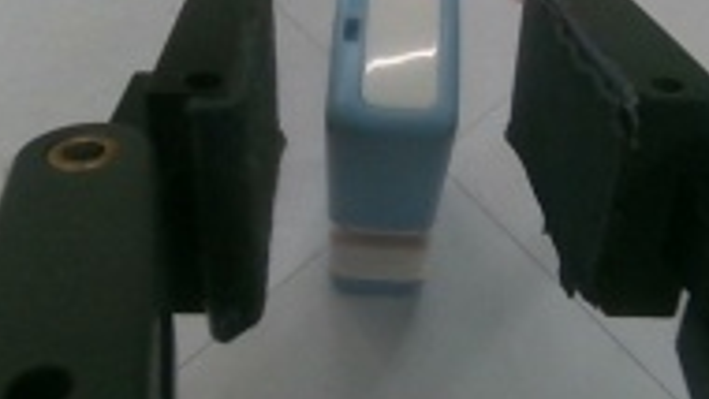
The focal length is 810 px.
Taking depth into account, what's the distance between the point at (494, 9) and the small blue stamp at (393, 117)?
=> roughly 0.080 m
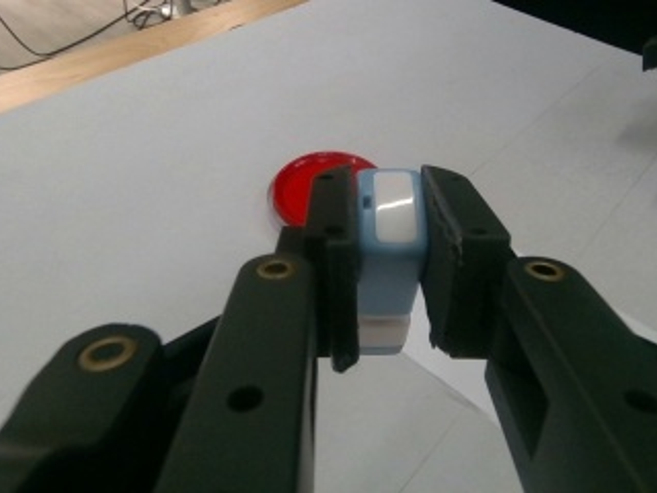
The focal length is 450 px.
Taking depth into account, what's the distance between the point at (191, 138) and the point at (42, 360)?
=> roughly 0.180 m
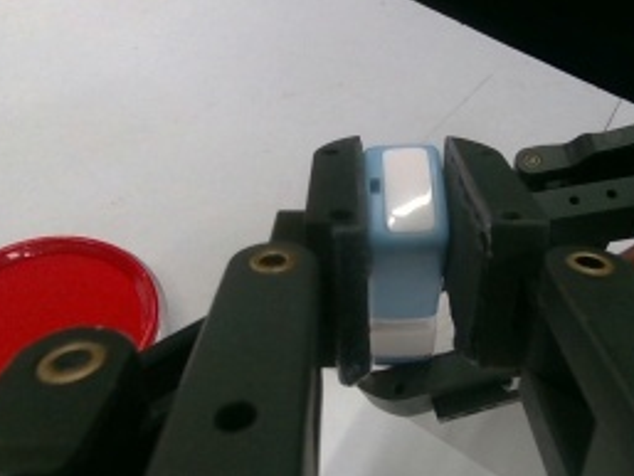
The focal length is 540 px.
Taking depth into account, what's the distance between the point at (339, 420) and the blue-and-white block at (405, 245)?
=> roughly 0.121 m
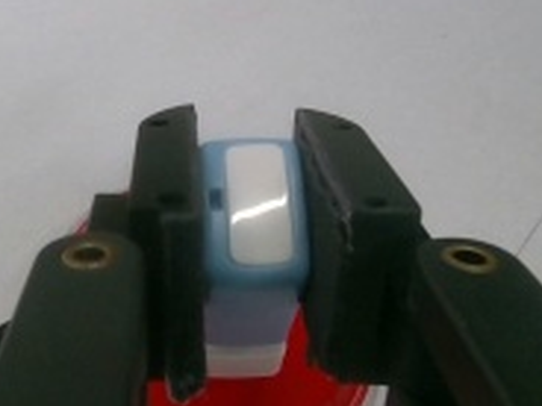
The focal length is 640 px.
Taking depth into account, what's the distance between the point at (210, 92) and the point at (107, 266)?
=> roughly 0.128 m
